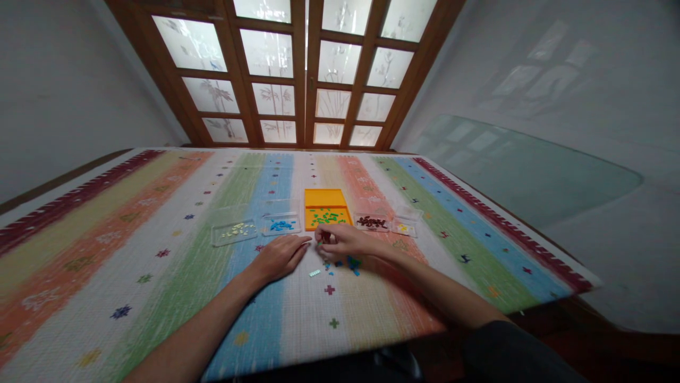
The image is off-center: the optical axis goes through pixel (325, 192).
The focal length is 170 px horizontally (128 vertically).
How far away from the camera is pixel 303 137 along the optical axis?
85.44 inches

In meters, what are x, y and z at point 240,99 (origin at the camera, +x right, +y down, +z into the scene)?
(-0.862, -1.250, 1.674)

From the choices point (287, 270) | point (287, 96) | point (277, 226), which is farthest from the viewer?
point (287, 96)

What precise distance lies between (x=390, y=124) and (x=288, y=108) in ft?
4.32

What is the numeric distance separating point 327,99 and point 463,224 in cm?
202.5

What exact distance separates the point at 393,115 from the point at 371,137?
41.5 centimetres

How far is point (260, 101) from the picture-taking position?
1.75 m

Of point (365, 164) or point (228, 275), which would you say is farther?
point (365, 164)

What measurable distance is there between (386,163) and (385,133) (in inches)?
69.55

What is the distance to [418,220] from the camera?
50.4 centimetres

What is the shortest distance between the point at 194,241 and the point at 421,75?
2.54 m

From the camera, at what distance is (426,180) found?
0.72m

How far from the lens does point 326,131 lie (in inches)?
85.76

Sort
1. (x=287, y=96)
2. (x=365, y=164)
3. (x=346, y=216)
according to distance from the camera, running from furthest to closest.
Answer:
(x=287, y=96) > (x=365, y=164) > (x=346, y=216)

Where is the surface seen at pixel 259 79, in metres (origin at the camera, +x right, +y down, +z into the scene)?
(-0.619, -1.405, 1.550)

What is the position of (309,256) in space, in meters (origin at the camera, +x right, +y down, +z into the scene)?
(-0.036, 0.193, 0.379)

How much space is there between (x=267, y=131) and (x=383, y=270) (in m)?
2.26

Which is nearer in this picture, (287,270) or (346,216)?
(287,270)

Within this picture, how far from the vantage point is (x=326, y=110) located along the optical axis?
1929 mm

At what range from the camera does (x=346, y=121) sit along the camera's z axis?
2.07 metres

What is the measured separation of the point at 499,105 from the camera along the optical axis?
122.9 cm

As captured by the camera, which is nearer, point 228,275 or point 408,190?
point 228,275

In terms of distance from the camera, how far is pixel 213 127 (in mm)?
1886
